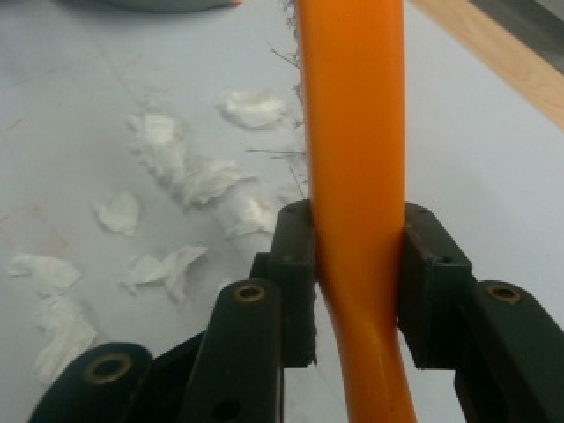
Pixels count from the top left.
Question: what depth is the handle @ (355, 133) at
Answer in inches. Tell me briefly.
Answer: Close to 3.3 inches.

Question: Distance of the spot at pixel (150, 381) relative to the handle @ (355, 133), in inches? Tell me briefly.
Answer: Around 2.4 inches.

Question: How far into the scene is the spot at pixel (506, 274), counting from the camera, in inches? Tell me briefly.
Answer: The depth is 10.0 inches.

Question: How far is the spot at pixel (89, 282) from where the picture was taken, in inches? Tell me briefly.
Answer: Depth: 9.6 inches.

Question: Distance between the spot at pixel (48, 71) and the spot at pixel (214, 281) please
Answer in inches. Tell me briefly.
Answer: About 9.0 inches, straight-line.

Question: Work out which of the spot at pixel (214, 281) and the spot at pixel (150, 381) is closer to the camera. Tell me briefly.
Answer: That would be the spot at pixel (150, 381).

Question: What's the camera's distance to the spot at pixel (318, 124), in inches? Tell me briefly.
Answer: Looks like 3.3 inches.

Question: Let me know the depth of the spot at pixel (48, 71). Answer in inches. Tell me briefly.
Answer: 12.8 inches or so.

